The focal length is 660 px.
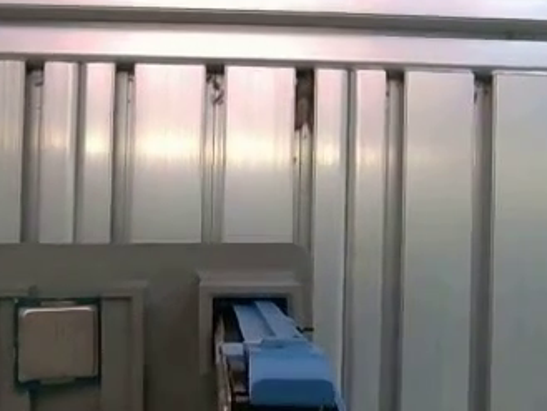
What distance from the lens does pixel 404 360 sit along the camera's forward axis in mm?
295

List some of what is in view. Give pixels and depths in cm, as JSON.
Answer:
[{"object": "square chip", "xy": [59, 341], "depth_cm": 26.5}, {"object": "tabletop", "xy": [539, 307], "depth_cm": 30.0}]

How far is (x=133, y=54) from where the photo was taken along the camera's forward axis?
11.43 inches

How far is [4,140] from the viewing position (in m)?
0.285

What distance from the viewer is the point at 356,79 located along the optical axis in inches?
11.71

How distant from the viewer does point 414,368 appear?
11.61 inches

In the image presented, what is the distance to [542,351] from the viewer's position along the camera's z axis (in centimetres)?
30.0

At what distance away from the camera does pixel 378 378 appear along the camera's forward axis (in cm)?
29.4

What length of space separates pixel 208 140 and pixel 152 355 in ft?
0.319

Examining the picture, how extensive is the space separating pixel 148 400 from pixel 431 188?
154mm

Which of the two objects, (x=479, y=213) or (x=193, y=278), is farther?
(x=479, y=213)

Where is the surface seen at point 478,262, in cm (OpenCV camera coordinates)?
(9.1, 2.5, 30.1)

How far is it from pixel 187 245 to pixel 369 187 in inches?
3.34

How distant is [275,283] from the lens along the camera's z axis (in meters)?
0.268

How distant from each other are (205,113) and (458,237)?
0.125 m

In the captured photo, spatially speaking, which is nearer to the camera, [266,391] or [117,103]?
[266,391]

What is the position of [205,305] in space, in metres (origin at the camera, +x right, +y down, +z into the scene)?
(-0.026, 0.037, 0.247)
